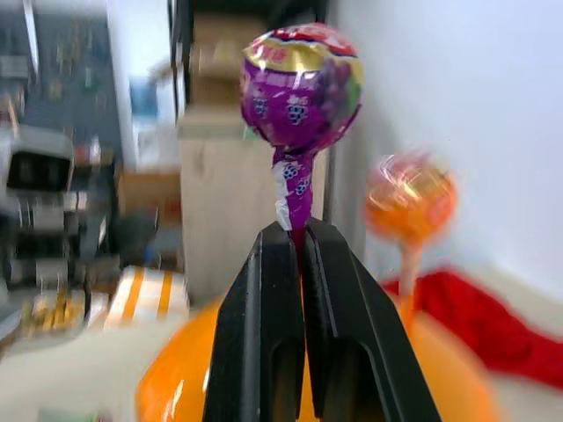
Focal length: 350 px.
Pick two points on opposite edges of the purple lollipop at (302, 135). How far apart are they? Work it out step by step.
Physical size ≈ 5.5 cm
Edges: (302, 24), (302, 243)
Size in pixels = 243 - 24 = 219 px
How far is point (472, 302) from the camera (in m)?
0.465
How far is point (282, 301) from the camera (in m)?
0.062
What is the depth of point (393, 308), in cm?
6.4
